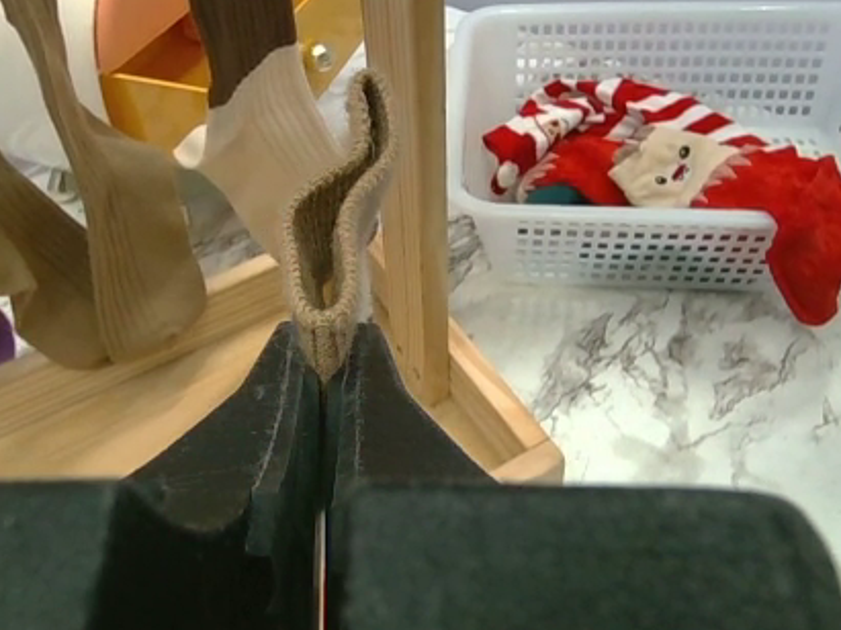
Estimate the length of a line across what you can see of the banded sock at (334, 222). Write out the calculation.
Actual span ≈ 1.6 cm
Endpoints: (287, 215), (376, 229)
Span in the image = sqrt((376 - 287)^2 + (229 - 215)^2) = 90 px
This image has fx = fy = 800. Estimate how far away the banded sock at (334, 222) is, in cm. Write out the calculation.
Distance = focal length * actual span / span in the image = 800 * 1.6 / 90 = 14.2 cm
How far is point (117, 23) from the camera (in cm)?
51.5
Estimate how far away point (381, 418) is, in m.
0.096
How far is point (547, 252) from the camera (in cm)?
54.3
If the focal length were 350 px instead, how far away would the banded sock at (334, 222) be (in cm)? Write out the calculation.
Distance = focal length * actual span / span in the image = 350 * 1.6 / 90 = 6.2 cm
